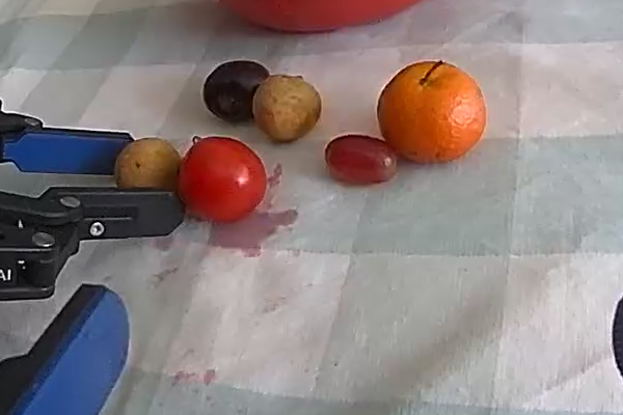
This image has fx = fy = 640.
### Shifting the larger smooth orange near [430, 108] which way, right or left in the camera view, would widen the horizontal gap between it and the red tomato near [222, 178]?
Right.

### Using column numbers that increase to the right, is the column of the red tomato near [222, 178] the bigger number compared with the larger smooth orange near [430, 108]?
No.

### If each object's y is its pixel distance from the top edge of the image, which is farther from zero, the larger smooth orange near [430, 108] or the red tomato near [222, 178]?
The red tomato.

